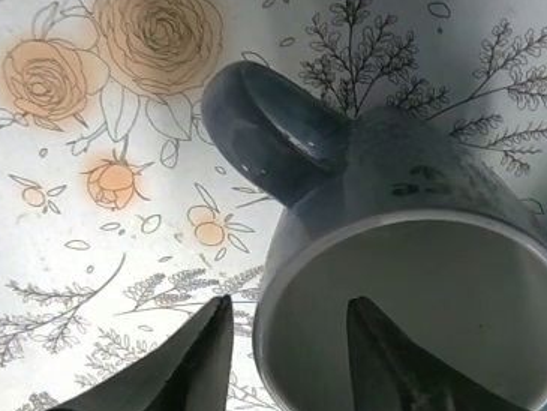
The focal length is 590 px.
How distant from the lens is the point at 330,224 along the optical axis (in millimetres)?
115

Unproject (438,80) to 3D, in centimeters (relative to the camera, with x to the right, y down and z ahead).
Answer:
(5.2, -3.9, 18.3)

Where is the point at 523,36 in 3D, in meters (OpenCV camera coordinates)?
(0.075, -0.051, 0.175)

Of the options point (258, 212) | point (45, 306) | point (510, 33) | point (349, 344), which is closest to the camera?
point (349, 344)

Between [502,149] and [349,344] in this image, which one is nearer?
[349,344]

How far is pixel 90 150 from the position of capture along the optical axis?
202 mm

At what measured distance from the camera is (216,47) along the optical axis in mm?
183

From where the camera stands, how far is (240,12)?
0.177 meters

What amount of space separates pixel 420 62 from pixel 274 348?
10.2 cm

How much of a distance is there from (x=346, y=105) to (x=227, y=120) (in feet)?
0.233

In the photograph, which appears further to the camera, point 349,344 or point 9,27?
point 9,27

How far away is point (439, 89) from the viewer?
18.5cm

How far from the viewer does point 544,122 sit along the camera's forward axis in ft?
0.615

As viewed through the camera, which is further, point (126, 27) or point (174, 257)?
point (174, 257)

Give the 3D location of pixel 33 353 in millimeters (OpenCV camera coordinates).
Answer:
(-102, 63, 249)

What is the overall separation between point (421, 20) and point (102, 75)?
3.94 inches

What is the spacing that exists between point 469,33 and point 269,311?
0.109 metres

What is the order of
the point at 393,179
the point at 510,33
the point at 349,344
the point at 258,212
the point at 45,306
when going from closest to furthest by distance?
the point at 393,179 < the point at 349,344 < the point at 510,33 < the point at 258,212 < the point at 45,306

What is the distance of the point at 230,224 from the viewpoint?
0.213 meters

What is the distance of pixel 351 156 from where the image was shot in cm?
13.7

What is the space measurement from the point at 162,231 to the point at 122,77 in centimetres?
5.8

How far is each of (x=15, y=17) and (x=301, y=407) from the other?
14.2cm

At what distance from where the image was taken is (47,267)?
0.744ft
